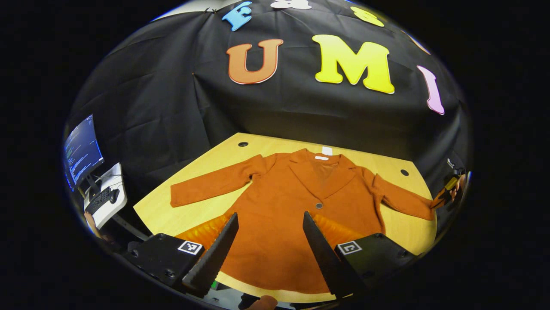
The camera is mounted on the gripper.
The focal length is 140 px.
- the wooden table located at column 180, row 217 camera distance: 285 millimeters
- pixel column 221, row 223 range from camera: 105 millimeters
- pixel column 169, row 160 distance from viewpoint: 741 millimeters
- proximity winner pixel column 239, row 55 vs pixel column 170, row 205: pixel column 170, row 205
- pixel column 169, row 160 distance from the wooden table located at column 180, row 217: 656 millimeters
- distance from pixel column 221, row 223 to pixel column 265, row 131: 679 millimeters
